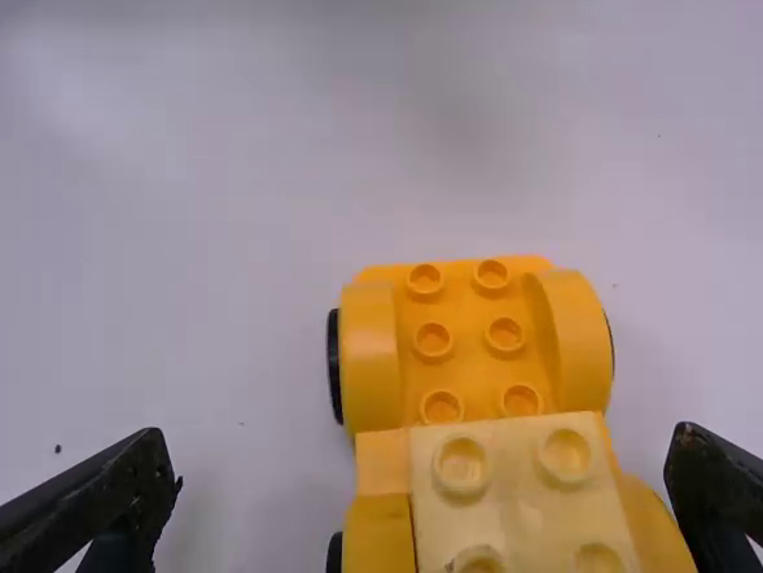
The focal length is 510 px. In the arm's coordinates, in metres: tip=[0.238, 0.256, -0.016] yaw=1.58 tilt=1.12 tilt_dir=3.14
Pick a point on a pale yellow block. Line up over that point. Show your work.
Pale yellow block: at (518, 475)
Spot straight below the gripper: (419, 454)
Gap right in the image ≈ 0.015 m
Gap up in the image ≈ -0.007 m
Image right, in the arm's axes = (cos(yaw), sin(yaw)) = (cos(1.58), sin(1.58)) = (-0.009, 1.000)
Image up, in the arm's axes = (-sin(yaw), cos(yaw)) = (-1.000, -0.009)
Move = gap right × image right + gap up × image up = 0.015 × (-0.009, 1.000) + (-0.007) × (-1.000, -0.009) = (0.007, 0.015) m
Goal = tip + move = (0.238, 0.256) + (0.007, 0.015) = (0.245, 0.271) m
Distance to move = √(0.007² + 0.015²) = 0.017 m
Lined up before moving (within 0.02 m)? 0.017 < 0.02, so yes
